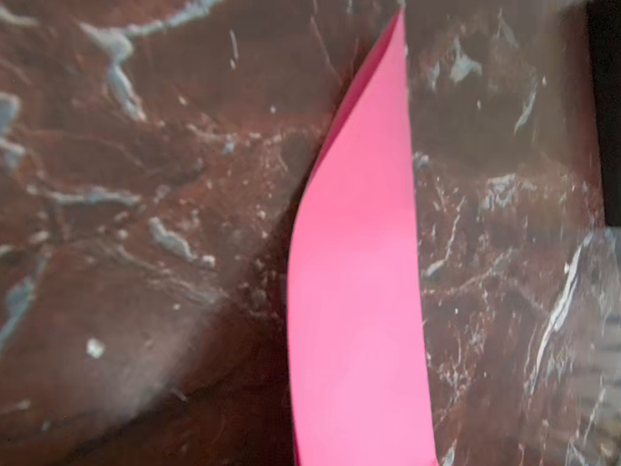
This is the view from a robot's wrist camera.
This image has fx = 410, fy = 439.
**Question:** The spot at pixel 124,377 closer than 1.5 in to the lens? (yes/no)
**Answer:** no

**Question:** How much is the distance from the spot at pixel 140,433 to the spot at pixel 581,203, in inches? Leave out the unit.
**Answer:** 11.2

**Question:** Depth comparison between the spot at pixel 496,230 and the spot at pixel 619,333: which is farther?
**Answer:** spot at pixel 619,333

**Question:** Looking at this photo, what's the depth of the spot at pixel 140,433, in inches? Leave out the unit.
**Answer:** 3.0

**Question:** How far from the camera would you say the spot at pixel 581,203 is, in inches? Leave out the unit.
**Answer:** 10.5

